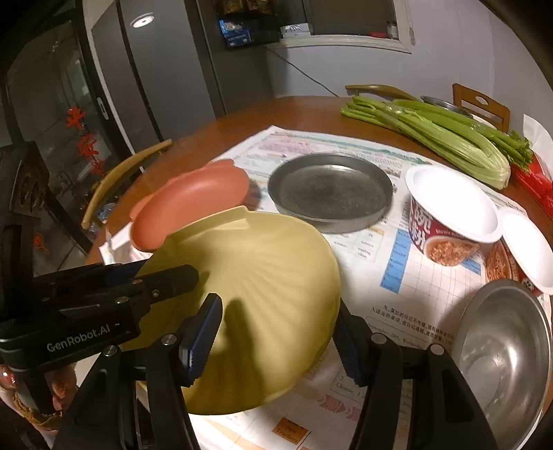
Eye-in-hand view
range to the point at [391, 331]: 5 inches
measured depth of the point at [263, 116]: 19 inches
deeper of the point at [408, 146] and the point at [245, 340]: the point at [408, 146]
